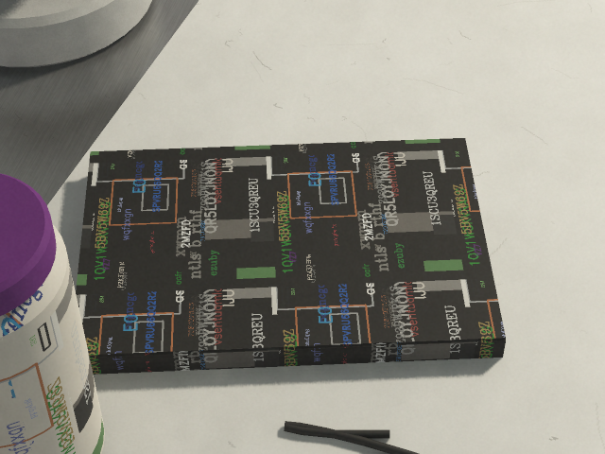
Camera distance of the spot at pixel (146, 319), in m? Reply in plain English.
Somewhere near 0.564 meters.
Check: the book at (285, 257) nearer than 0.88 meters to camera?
Yes
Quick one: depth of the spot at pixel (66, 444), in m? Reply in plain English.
Depth: 0.487 meters.
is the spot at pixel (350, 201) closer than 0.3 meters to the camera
No
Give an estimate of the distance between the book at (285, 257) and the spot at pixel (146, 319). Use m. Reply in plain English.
Roughly 0.073 meters.
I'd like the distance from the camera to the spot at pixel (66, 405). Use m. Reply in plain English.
Somewhere near 0.474 meters.
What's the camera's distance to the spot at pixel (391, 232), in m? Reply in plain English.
It's roughly 0.601 meters from the lens.
